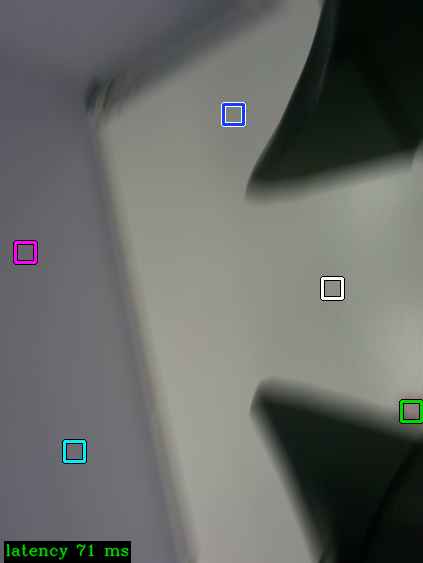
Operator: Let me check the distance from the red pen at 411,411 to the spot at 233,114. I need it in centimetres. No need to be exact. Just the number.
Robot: 40
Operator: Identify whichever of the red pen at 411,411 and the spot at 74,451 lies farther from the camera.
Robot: spot at 74,451
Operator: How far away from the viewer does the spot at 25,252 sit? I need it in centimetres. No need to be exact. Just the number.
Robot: 44
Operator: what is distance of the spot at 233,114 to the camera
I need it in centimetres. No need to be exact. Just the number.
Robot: 44
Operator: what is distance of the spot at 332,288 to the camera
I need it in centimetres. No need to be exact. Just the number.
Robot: 40
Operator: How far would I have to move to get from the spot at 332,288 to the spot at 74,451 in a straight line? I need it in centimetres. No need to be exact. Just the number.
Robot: 38
